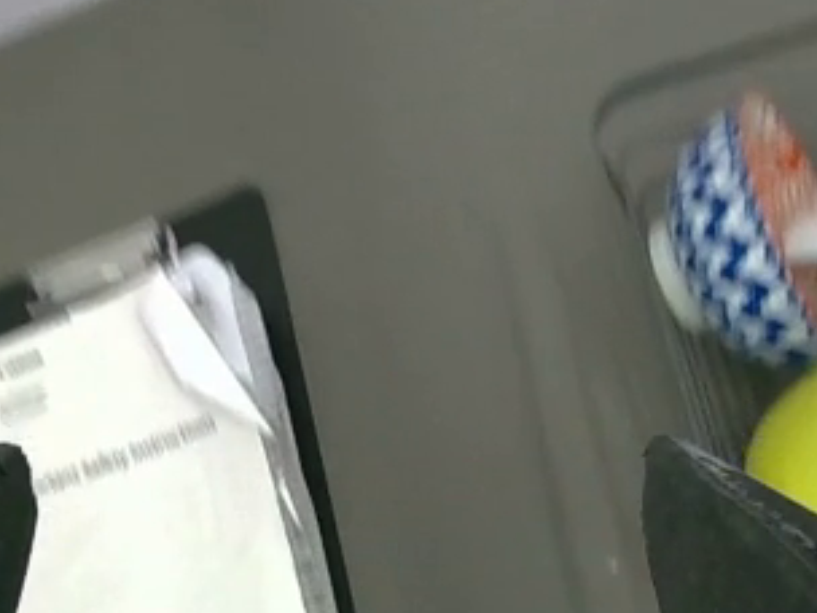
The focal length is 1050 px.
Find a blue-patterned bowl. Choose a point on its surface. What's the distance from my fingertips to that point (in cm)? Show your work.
Where the fingertips would meet: at (332, 465), depth ≈ 14.9 cm
Blue-patterned bowl: at (745, 181), depth ≈ 37.8 cm
Forward = object depth − fingertip depth = 37.8 − 14.9 = 22.9 cm
Right of the fingertips ≈ 15.1 cm
Down from the fingertips ≈ -7.3 cm
Total distance = √(forward² + right² + down²) = √(22.9² + 15.1² + (-7.3)²) = 28.4 cm
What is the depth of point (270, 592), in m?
0.496
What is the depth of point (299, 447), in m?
0.537
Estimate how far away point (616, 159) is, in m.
0.544
